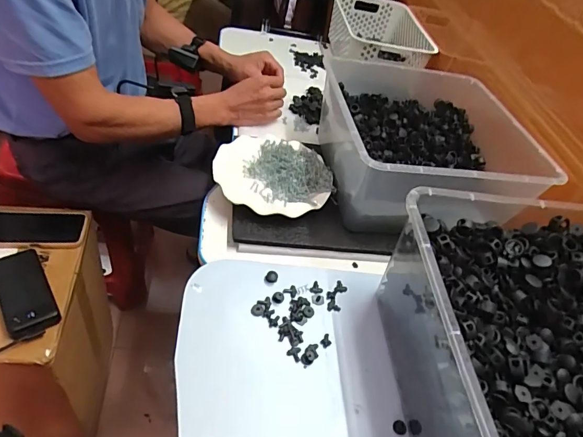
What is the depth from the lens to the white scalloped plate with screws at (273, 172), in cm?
65.6
